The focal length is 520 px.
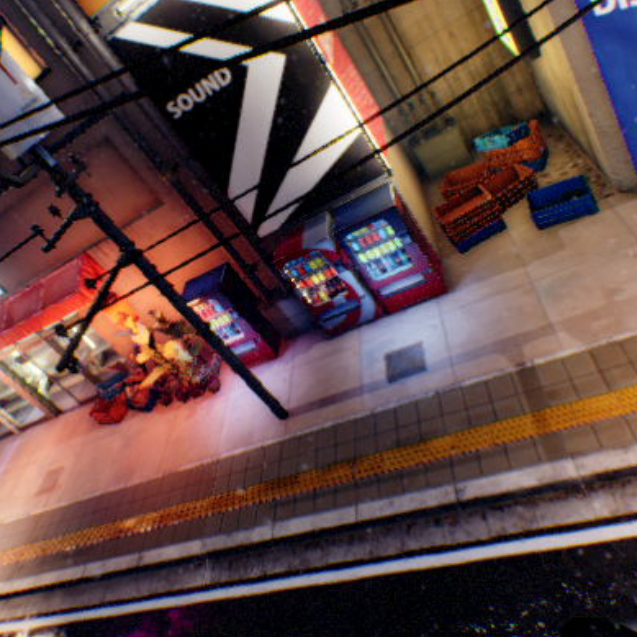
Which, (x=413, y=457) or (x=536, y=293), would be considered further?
(x=536, y=293)

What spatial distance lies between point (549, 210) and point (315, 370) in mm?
4890

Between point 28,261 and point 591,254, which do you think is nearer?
point 591,254

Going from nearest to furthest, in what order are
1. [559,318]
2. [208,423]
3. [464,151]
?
[559,318], [208,423], [464,151]

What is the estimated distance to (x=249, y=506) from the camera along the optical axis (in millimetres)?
8721

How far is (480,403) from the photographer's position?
785 cm

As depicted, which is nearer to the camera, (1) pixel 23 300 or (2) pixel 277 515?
(2) pixel 277 515

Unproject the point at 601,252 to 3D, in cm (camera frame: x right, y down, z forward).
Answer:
(420, -107, 852)

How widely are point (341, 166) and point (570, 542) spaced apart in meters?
5.91

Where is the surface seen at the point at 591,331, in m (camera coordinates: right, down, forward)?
(3.61, 0.10, 7.72)

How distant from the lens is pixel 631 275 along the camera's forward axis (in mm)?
7990

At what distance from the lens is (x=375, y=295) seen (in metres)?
9.72

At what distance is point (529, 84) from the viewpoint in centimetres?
1137

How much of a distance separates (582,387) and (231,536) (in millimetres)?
5424

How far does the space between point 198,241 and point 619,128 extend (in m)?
7.14

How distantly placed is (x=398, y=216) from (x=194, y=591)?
6.65 meters

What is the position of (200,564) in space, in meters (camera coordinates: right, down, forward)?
(-1.94, 3.83, 8.72)

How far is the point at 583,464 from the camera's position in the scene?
6663mm

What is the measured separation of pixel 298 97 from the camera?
7939mm

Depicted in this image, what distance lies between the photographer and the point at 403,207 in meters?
9.24

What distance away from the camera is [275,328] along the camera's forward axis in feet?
36.1

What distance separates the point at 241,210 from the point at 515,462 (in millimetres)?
5757

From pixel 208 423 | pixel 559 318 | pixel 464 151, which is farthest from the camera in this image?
pixel 464 151
